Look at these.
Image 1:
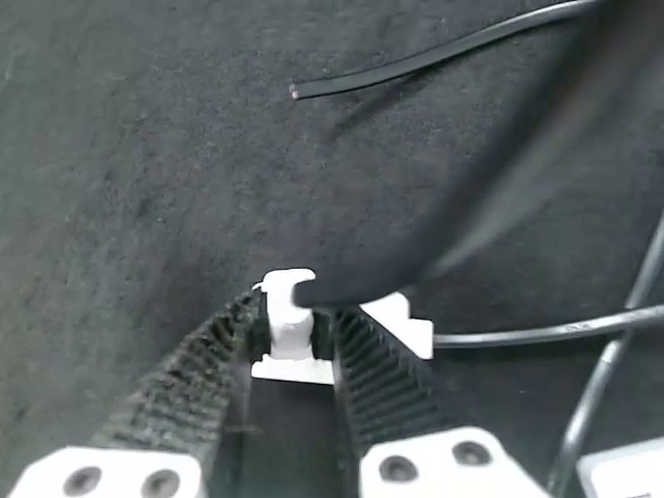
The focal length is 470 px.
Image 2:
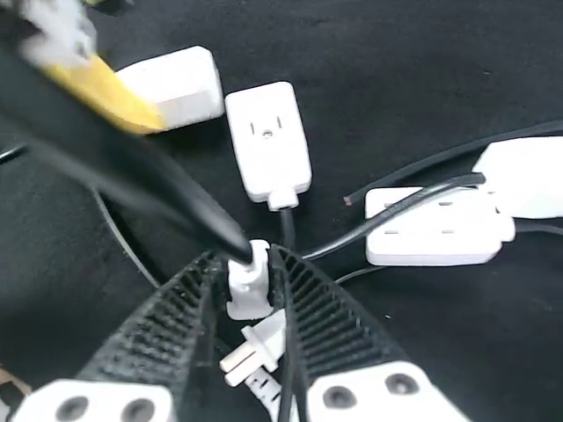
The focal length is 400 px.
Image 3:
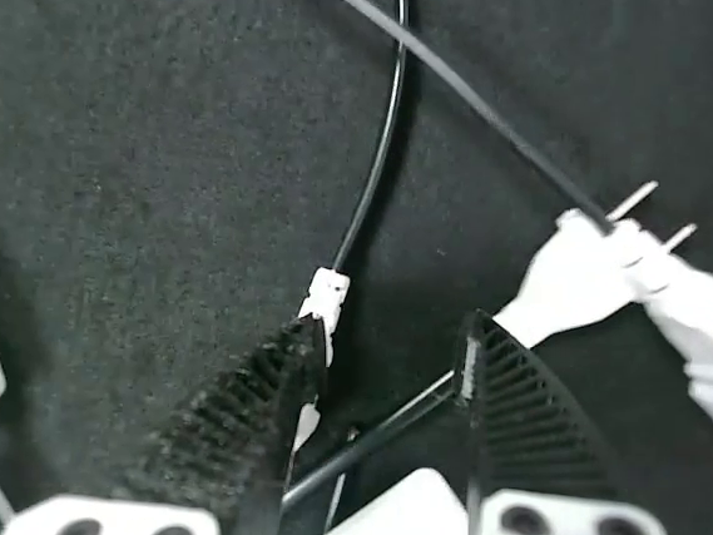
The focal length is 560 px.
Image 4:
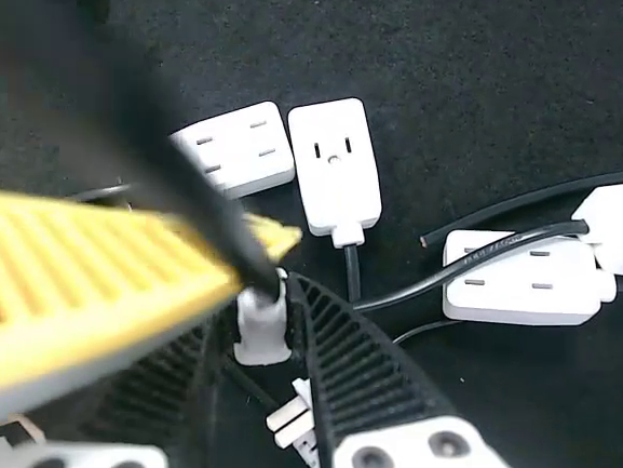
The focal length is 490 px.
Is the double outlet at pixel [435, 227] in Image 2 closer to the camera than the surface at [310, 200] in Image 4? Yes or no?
Yes

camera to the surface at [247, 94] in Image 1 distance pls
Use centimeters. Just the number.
15.5

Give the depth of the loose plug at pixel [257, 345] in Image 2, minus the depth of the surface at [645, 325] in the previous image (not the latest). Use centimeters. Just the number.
3.5

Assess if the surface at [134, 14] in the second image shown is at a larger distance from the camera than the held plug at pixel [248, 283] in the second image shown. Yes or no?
Yes

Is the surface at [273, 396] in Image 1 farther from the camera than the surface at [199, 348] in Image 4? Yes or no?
Yes

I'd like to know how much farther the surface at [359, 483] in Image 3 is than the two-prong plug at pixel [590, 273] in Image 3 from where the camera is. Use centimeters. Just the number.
2.3

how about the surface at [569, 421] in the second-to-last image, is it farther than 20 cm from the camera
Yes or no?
No

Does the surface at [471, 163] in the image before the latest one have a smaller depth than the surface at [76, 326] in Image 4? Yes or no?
No

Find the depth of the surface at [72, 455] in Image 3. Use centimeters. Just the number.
13.9

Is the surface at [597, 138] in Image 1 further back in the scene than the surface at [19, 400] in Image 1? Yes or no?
No

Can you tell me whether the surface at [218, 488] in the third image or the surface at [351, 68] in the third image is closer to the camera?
surface at [218, 488] in the third image

